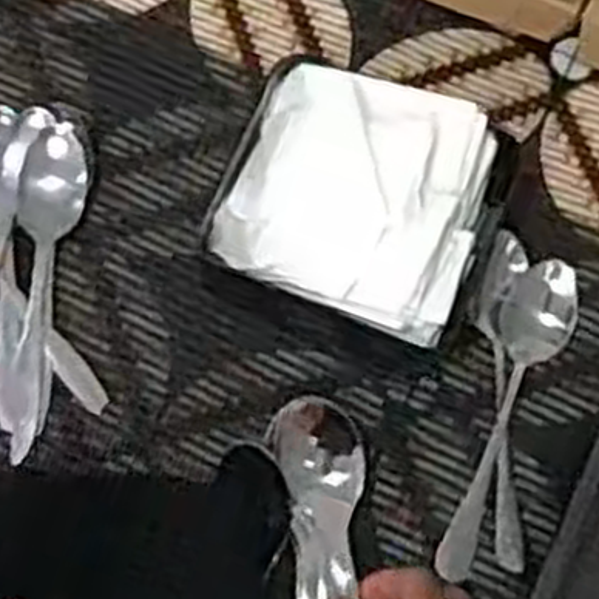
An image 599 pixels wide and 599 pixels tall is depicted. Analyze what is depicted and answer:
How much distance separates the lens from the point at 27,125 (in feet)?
2.019

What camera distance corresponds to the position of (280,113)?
23.32 inches

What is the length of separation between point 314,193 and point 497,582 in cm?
20.6

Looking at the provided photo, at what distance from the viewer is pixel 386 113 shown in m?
0.564

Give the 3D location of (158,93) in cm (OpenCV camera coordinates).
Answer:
(-7.8, -11.4, 66.0)

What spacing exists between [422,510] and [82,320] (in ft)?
0.645

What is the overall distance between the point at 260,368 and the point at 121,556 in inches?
4.57

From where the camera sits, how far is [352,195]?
1.823 ft

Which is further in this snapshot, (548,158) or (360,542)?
(548,158)

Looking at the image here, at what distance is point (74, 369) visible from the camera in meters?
0.611

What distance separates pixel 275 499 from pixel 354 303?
0.366 feet

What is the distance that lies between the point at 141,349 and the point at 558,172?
9.54 inches

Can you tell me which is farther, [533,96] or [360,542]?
[533,96]

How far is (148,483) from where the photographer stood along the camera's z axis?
59.6cm

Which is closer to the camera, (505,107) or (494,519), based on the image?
(494,519)

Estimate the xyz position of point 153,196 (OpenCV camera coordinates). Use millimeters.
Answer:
(-78, -55, 643)

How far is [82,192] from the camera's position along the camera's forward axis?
620 mm

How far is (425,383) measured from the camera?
0.621m

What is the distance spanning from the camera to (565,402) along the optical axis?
620 millimetres

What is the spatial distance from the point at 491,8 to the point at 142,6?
194mm

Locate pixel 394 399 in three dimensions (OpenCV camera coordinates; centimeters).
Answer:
(4.8, 5.0, 61.9)
